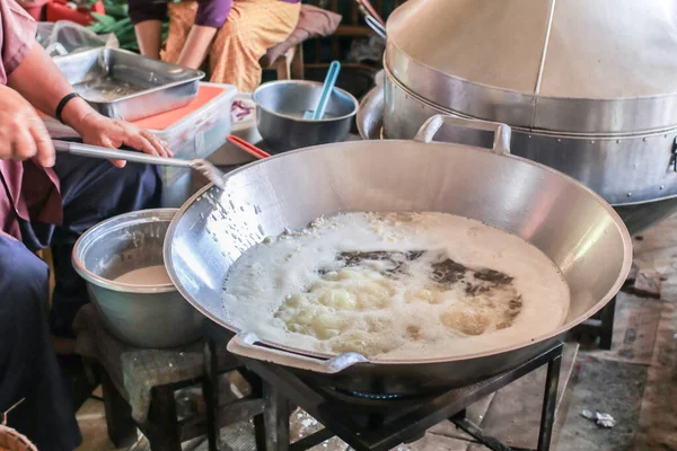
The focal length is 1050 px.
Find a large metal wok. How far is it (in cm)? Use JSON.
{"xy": [401, 191], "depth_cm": 150.5}
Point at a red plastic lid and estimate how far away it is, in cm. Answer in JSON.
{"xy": [183, 111], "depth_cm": 191.5}
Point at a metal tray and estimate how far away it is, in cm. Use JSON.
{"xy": [129, 82], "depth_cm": 205.1}
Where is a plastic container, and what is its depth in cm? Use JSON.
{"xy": [183, 136], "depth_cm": 185.9}
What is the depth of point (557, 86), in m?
1.509
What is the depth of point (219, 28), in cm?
244.5
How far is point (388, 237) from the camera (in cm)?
145.2
